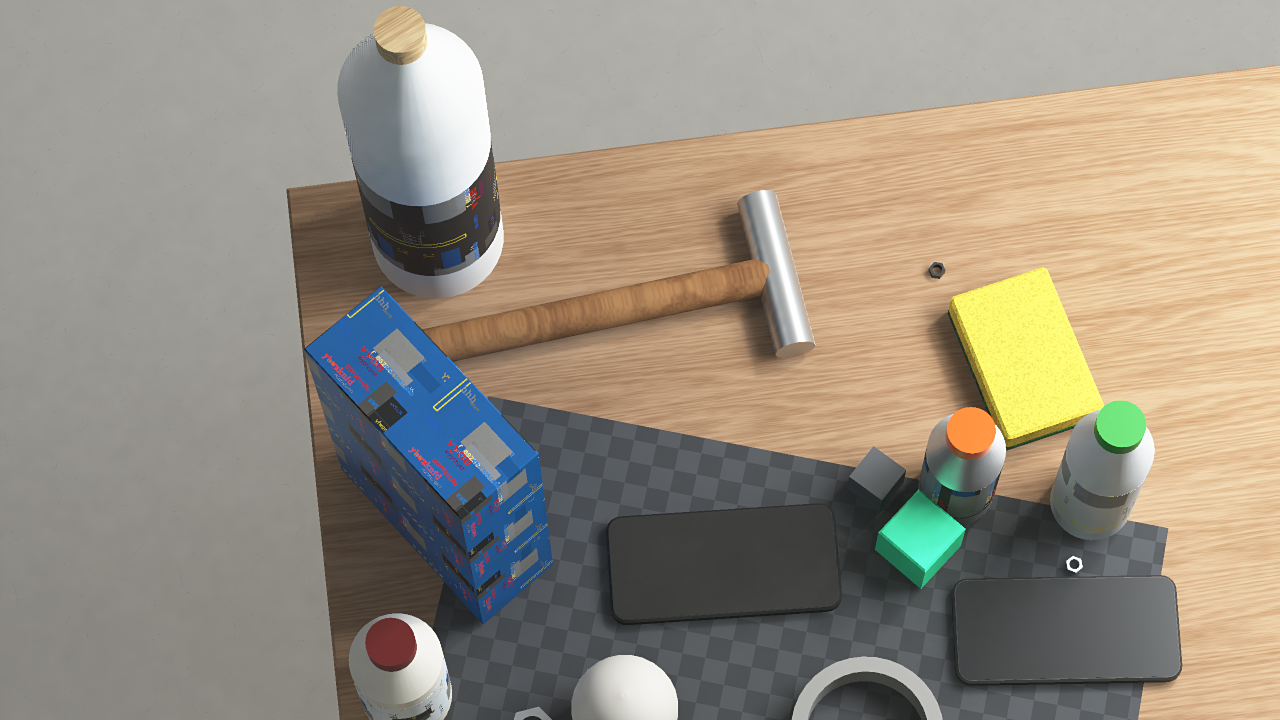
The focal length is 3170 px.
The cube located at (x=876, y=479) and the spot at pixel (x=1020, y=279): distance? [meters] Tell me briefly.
Somewhere around 0.17 m.
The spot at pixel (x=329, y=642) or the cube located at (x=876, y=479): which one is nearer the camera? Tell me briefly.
The cube located at (x=876, y=479), it seems.
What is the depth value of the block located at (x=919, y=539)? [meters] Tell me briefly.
Depth: 2.00 m.
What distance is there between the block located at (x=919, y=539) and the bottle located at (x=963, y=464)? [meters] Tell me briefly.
~0.07 m
